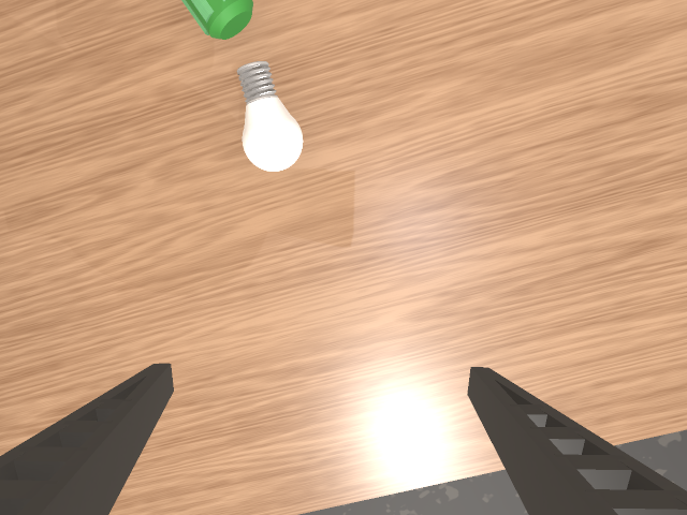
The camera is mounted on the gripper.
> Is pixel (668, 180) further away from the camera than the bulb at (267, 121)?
Yes
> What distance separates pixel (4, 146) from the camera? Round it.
~17 cm
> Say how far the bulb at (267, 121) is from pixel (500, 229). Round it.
~12 cm
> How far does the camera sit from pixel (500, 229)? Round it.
~19 cm
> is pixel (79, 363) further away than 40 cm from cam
No
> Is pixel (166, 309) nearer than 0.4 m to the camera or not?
Yes
